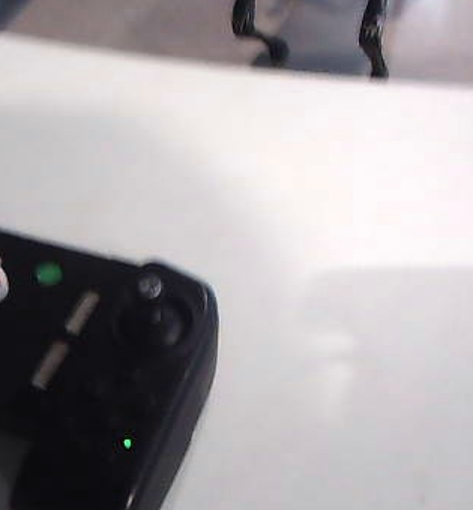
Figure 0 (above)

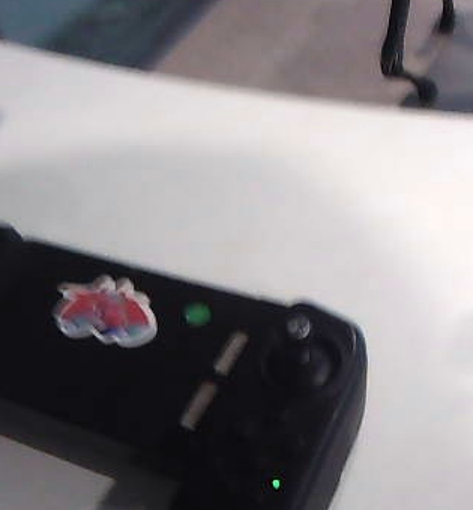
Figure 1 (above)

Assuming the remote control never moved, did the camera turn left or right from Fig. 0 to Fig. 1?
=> Left
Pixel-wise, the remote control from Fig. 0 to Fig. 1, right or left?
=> Right
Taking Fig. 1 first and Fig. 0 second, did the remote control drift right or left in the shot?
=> Left
